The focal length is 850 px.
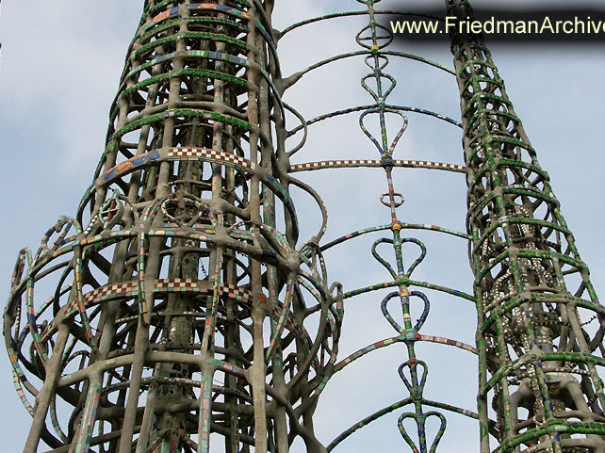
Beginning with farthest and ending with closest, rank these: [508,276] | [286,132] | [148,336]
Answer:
[286,132], [508,276], [148,336]

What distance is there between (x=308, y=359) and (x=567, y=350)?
181 inches

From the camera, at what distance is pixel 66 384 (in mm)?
13362

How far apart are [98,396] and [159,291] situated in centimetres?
190

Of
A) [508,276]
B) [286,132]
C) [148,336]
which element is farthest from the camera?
[286,132]

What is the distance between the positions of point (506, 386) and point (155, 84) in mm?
9184

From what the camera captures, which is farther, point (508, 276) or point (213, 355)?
point (508, 276)

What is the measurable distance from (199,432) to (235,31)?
1157 centimetres

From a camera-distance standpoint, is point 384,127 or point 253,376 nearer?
point 253,376

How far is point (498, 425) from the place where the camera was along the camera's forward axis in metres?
14.8

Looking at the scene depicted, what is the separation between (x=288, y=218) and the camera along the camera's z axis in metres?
18.0

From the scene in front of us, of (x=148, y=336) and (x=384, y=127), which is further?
(x=384, y=127)

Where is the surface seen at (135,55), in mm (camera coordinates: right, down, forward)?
(-3579, -3672, 18474)

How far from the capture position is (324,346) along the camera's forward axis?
15.6 meters

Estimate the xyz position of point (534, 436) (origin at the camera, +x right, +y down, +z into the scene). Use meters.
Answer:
(3.48, 3.15, 12.61)

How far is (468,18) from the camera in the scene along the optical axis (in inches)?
872

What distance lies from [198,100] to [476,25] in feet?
25.0

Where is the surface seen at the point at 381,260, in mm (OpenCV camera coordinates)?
(1685, 726, 18208)

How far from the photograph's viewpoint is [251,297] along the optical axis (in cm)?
1443

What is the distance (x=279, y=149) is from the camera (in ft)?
65.5

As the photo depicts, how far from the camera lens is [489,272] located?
16573mm

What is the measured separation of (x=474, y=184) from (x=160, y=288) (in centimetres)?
776

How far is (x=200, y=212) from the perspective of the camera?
14772mm
